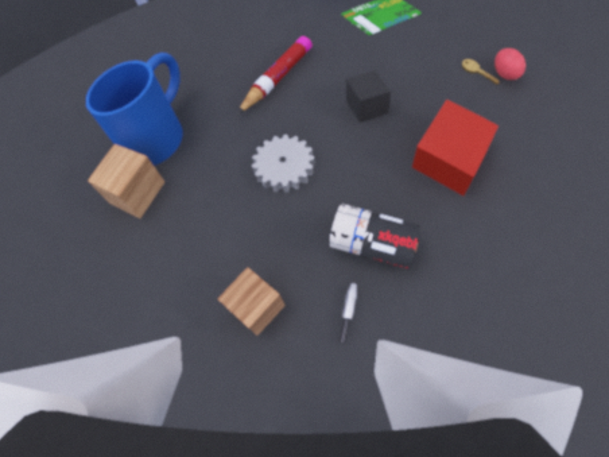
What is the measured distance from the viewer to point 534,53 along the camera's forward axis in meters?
0.391

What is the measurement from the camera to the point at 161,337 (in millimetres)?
288

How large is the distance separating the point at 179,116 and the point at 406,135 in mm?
224

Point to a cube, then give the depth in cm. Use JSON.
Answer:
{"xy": [127, 179], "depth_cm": 30.3}

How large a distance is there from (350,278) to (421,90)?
20.6cm

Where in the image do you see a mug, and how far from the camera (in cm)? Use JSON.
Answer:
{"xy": [143, 116], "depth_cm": 30.6}

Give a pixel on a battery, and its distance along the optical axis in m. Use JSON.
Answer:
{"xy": [375, 236], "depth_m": 0.276}

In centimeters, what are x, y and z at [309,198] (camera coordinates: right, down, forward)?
(0.4, -2.4, 32.9)

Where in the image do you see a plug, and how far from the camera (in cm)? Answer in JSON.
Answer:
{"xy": [348, 310], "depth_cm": 27.9}

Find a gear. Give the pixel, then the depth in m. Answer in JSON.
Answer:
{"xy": [283, 163], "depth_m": 0.334}

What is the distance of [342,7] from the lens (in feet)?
1.449

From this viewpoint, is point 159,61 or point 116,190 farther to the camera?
point 159,61

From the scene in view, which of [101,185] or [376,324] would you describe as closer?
[376,324]

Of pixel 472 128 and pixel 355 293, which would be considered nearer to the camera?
pixel 355 293

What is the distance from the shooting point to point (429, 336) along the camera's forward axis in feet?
0.898

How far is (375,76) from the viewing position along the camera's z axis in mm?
344

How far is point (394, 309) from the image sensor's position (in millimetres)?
285

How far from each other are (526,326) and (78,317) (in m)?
0.365

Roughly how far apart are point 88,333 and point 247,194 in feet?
0.595

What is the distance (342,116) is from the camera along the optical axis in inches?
14.33

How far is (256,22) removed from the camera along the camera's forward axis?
1.448 feet

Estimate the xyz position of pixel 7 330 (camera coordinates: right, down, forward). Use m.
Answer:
(-0.280, 0.098, 0.296)

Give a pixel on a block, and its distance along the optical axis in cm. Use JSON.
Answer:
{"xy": [252, 301], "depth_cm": 26.4}
